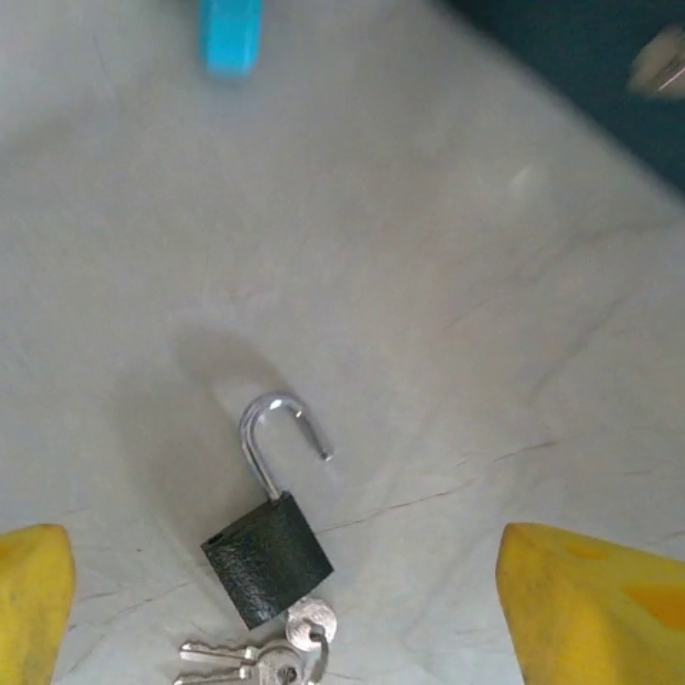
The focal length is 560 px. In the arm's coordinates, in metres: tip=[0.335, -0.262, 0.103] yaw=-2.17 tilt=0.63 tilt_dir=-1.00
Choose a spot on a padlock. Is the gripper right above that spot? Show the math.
Padlock: pixel (267, 560)
Spot straight below the gripper: (207, 489)
Offset right in the image ≈ 0.016 m
Offset up in the image ≈ -0.020 m
Image right, in the arm's axes = (cos(yaw), sin(yaw)) = (cos(-2.17), sin(-2.17)) = (-0.564, -0.826)
Image up, in the arm's axes = (-sin(yaw), cos(yaw)) = (0.826, -0.564)
Move = offset right * image right + offset up * image up = 0.016 * (-0.564, -0.826) + (-0.020) * (0.826, -0.564) = (-0.026, -0.002) m
New position = tip + move = (0.335, -0.262) + (-0.026, -0.002) = (0.309, -0.264) m
Distance to move = sqrt((-0.026)^2 + (-0.002)^2) = 0.026 m
Lined up (within 0.02 m)? 0.026 >= 0.02, so no
